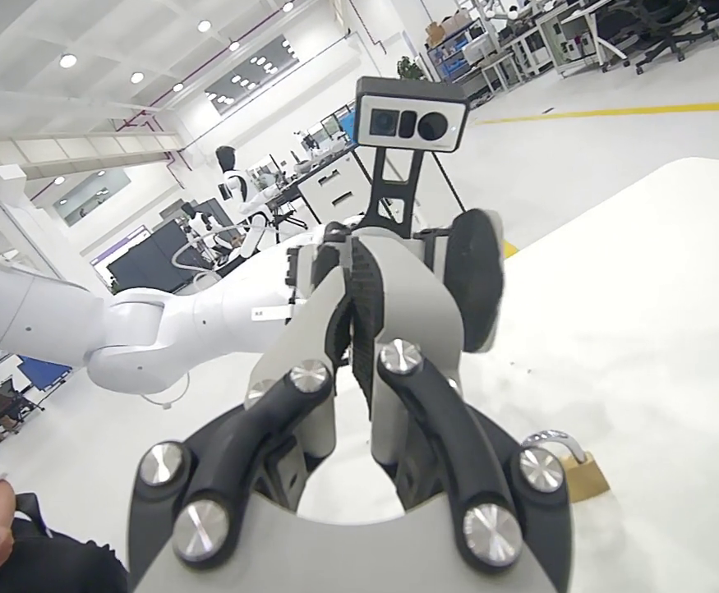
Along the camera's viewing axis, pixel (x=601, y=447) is 0.30 m out.
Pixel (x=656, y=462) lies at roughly 0.26 m from the camera.
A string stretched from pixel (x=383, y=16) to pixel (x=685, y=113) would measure 5.24 m.
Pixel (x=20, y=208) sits 4.44 m from the camera.
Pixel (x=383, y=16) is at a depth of 6.01 m.
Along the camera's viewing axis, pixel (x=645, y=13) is 3.50 m out.
